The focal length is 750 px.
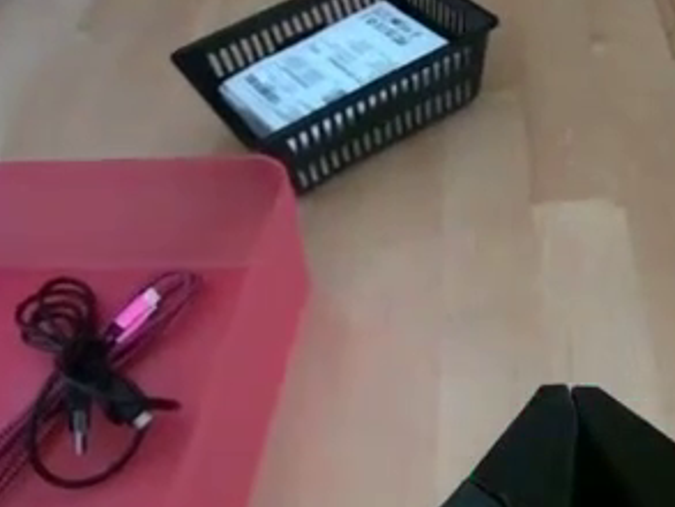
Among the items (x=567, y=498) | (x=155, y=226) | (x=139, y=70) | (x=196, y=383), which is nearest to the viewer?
(x=567, y=498)

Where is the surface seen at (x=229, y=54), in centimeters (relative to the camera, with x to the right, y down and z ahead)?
(-6.1, -11.6, 46.1)

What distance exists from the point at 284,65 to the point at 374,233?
0.124 metres

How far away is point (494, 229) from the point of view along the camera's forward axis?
0.378 m

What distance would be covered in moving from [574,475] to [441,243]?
1.004 feet

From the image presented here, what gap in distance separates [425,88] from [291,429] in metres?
0.202

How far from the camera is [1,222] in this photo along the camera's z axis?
0.414 meters

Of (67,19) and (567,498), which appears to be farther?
(67,19)

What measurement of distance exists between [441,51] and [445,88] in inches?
1.00

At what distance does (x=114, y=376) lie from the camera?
33.8 centimetres

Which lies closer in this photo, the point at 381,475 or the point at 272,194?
the point at 381,475

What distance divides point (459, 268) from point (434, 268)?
0.013m

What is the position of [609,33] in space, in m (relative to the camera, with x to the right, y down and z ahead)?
(0.176, -0.144, 0.468)

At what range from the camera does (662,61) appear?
0.438 m

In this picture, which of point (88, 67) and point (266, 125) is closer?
point (266, 125)

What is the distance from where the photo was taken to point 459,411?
1.025 ft

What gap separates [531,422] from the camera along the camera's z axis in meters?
0.085

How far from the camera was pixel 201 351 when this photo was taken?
36.7 centimetres

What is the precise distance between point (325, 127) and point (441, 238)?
0.082 metres

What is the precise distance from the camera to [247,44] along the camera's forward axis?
0.465 metres

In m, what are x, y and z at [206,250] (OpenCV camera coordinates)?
(-0.064, -0.001, 0.395)

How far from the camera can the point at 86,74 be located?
564 mm

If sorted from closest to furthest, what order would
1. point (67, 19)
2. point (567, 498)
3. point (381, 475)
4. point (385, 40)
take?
point (567, 498), point (381, 475), point (385, 40), point (67, 19)
